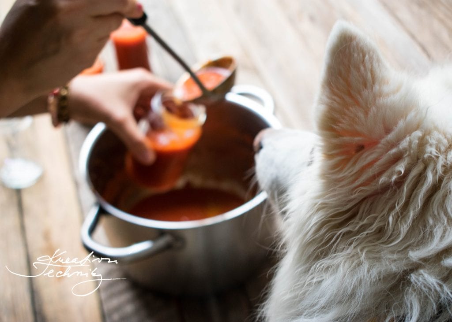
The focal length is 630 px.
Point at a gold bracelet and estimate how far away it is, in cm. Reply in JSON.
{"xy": [59, 105], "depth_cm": 79.7}
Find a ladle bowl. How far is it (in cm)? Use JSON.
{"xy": [218, 88], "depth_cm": 82.7}
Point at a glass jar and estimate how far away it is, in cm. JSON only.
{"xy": [167, 141], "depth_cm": 84.7}
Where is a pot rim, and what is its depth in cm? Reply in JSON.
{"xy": [182, 223], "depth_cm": 67.9}
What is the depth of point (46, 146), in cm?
94.2
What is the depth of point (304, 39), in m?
1.03
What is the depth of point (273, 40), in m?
1.04
